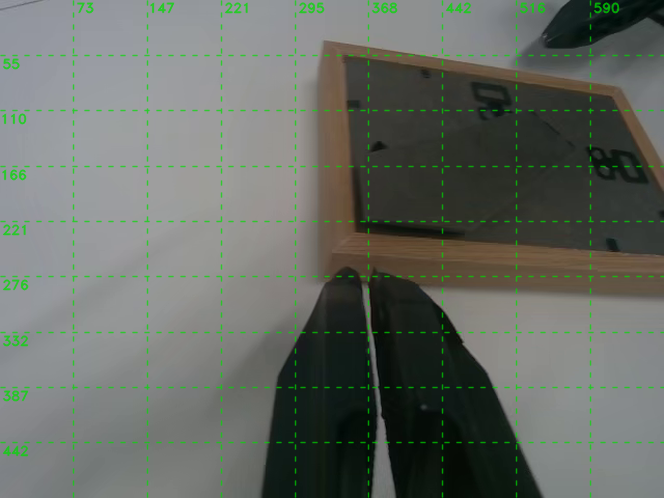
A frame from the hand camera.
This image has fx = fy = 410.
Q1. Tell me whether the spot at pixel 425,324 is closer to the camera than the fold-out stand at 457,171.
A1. Yes

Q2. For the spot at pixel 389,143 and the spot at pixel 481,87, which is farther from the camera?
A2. spot at pixel 481,87

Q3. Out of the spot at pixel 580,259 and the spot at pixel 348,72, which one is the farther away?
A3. spot at pixel 348,72

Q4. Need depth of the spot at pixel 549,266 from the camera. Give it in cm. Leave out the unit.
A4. 14.6

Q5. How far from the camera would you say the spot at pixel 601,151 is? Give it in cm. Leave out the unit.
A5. 18.7

